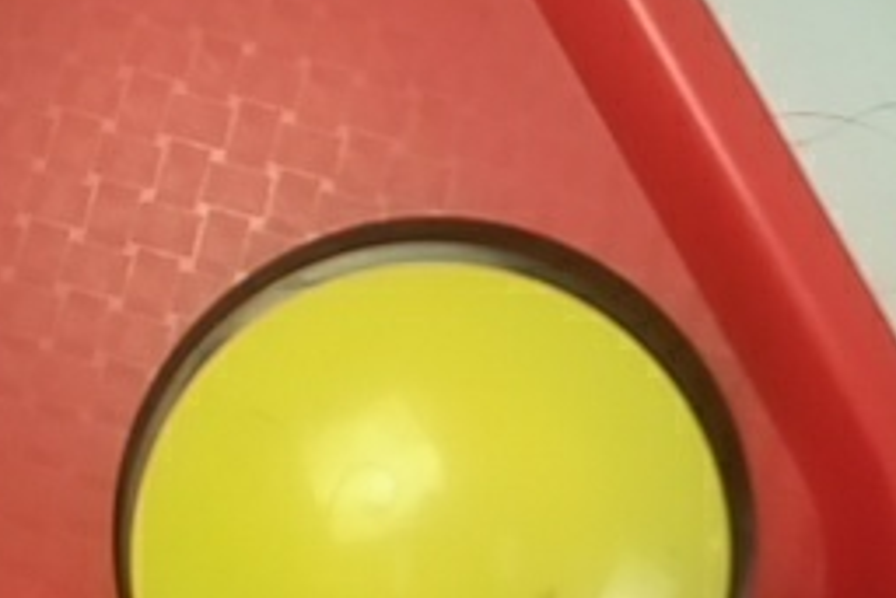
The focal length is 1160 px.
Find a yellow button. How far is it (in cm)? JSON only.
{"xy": [428, 536], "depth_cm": 12.6}
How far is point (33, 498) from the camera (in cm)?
16.1
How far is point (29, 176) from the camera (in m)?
0.163
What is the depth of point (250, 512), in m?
0.127
